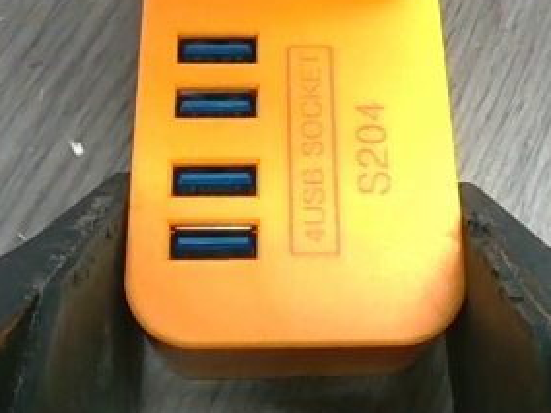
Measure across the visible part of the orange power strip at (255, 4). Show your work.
Actual span: about 4.7 cm
Edge pixels: (144, 4), (439, 4)
Span in pixels = 439 - 144 = 295 px
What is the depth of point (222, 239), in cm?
12.0
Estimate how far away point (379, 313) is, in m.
0.116
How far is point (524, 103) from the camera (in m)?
0.164
